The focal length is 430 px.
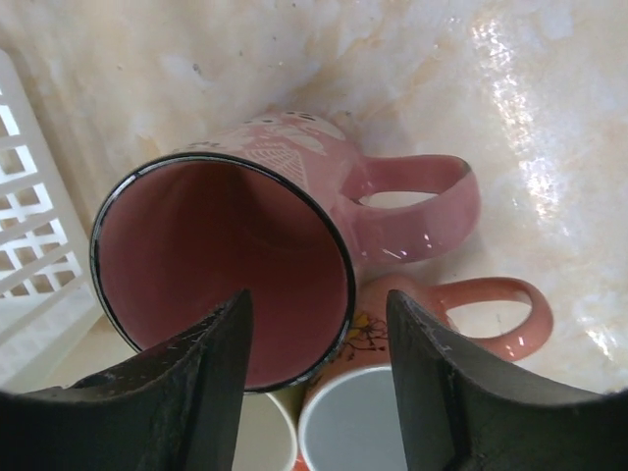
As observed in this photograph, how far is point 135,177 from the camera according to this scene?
0.126 m

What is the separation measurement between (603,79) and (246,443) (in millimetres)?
237

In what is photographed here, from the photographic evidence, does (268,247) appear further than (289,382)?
Yes

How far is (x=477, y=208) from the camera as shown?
0.137m

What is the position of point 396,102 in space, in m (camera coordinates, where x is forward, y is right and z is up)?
(0.216, 0.043, 0.068)

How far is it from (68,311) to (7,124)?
109mm

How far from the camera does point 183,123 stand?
240 mm

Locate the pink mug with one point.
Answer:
[420, 218]

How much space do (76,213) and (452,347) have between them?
9.73 inches

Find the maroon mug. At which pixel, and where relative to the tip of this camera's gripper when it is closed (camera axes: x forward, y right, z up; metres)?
(208,265), offset (0.052, -0.051, 0.008)

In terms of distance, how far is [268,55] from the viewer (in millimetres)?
219

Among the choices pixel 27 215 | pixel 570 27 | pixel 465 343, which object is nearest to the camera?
pixel 465 343

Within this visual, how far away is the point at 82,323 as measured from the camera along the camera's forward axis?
0.835 feet

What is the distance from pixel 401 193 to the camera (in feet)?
0.749

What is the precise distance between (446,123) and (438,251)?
11.2 cm

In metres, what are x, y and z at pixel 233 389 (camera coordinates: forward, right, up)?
(0.109, -0.021, -0.040)

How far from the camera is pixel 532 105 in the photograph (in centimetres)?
20.5

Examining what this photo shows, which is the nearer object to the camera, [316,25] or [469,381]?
[469,381]

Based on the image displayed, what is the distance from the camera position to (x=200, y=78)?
229mm
